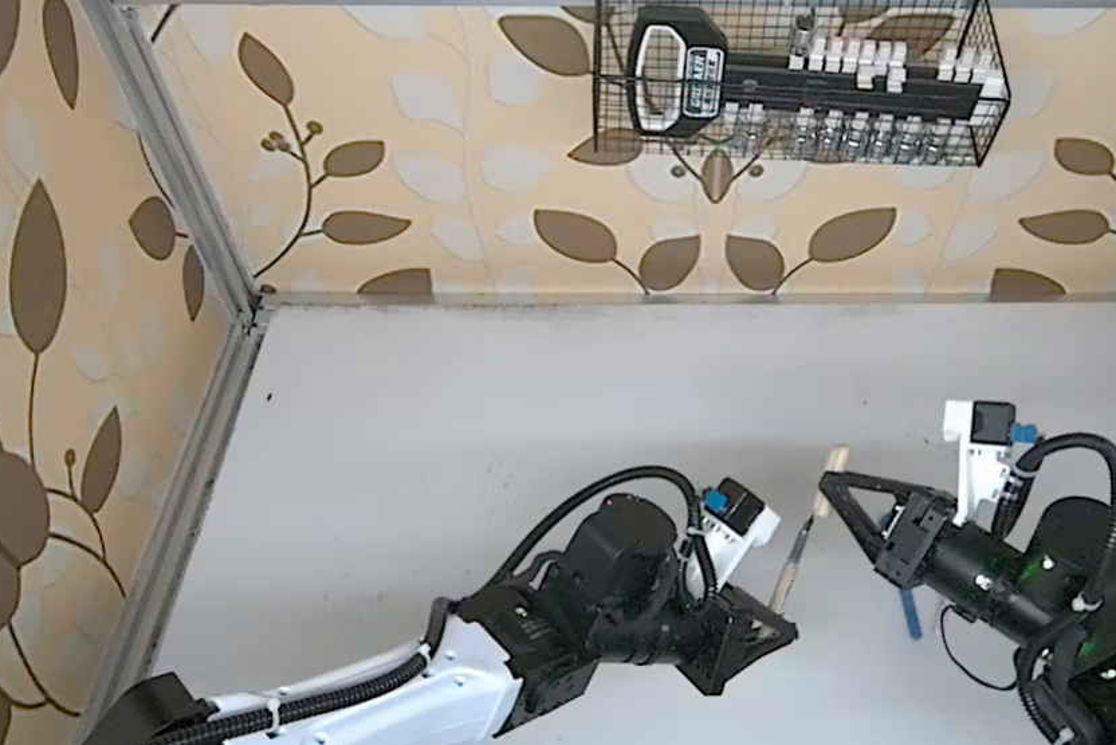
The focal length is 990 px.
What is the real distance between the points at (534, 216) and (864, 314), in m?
0.418
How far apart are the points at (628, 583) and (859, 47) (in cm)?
48.5
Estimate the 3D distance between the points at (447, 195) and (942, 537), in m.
0.706
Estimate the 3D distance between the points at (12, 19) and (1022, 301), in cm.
110.5
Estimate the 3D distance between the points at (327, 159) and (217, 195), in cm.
15.2
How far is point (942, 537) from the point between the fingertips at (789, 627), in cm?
15.7
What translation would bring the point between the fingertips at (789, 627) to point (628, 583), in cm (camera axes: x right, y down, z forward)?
-12.5, -6.1, -13.8
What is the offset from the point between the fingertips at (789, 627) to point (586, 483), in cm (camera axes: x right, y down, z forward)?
-16.1, -11.5, -0.7
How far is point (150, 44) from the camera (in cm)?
100.0
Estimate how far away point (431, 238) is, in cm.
118.7
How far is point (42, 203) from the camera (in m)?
0.880
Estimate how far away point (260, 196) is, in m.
1.146
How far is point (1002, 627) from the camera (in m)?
0.670
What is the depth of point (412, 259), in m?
1.210
